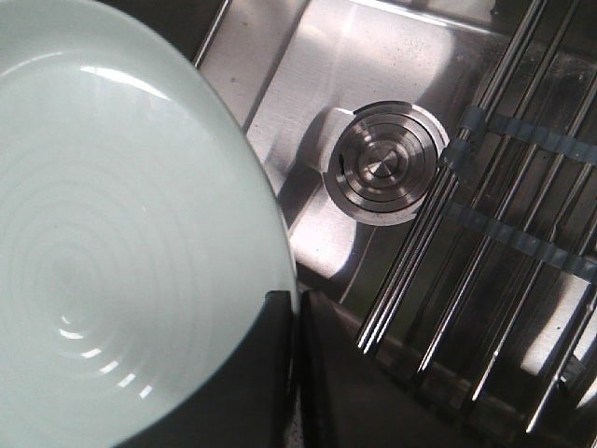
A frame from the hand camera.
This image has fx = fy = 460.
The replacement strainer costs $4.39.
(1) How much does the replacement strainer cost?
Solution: The replacement strainer costs $4.39.
(2) What's the as-the-crow-flies distance from the spot at (195, 418) to the ringed drain at (384, 167), in mm? Reply in plain English.
Solution: Roughly 454 mm in a straight line.
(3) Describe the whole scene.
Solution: The photo looks down into a stainless steel sink with a round drain. A pale, smooth, round dish fills much of the left side, with a dark gripper at its edge near the bottom. A rack of metal bars runs diagonally across the right side.
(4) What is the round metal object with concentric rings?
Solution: A sink drain
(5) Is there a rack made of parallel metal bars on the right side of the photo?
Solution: Yes, there is a rack of parallel metal bars on the right.
